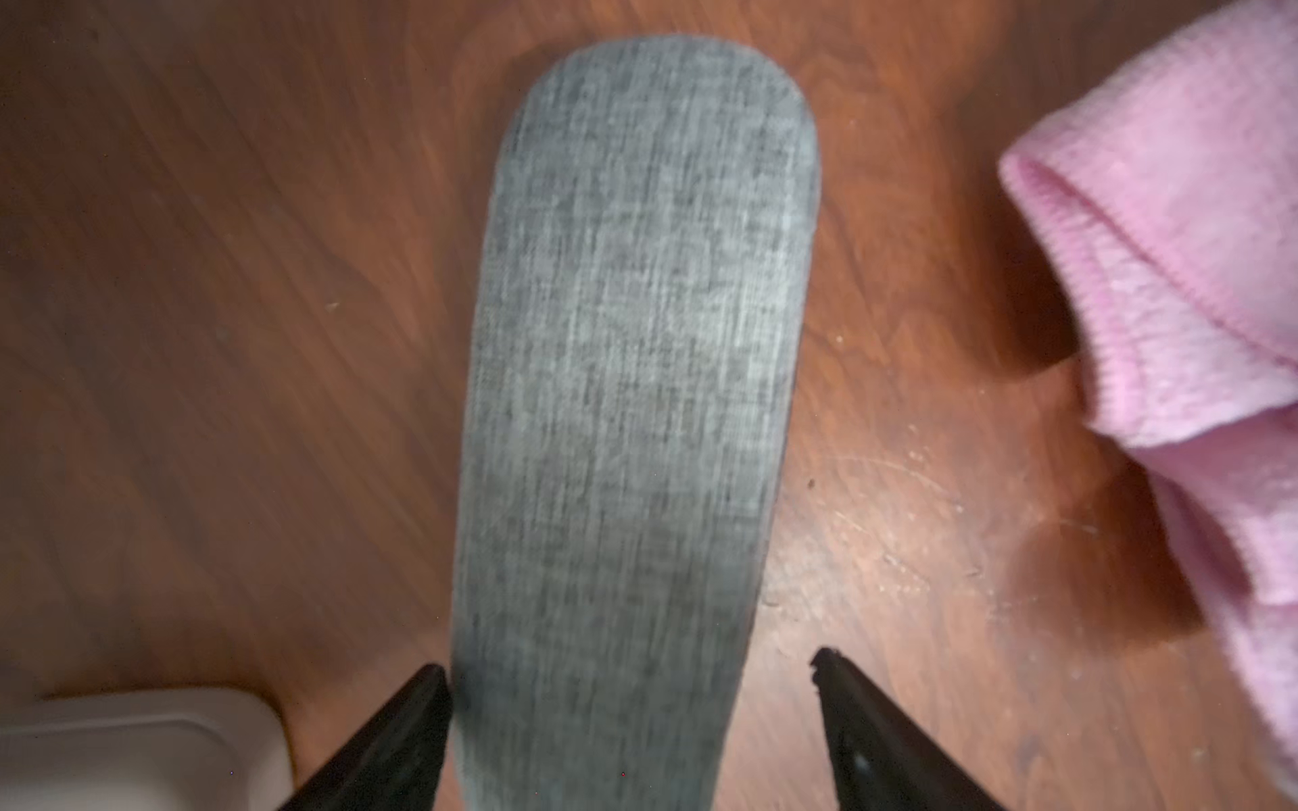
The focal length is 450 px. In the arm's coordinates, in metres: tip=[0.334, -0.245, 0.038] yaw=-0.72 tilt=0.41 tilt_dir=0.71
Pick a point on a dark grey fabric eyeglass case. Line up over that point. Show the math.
Dark grey fabric eyeglass case: at (631, 352)
Spot straight below the gripper: (643, 665)
Offset right in the picture ~ -0.003 m
Offset up in the picture ~ 0.061 m
Picture right, in the arm's axes = (cos(yaw), sin(yaw)) = (cos(-0.72), sin(-0.72)) = (0.752, -0.659)
Picture up, in the arm's axes = (-sin(yaw), cos(yaw)) = (0.659, 0.752)
Move = offset right * picture right + offset up * picture up = -0.003 * (0.752, -0.659) + 0.061 * (0.659, 0.752) = (0.038, 0.048) m
Target = tip + move = (0.334, -0.245) + (0.038, 0.048) = (0.372, -0.197) m
Length of the move = sqrt(0.038**2 + 0.048**2) = 0.061 m
Lined up already (within 0.02 m)? 0.061 >= 0.02, so no
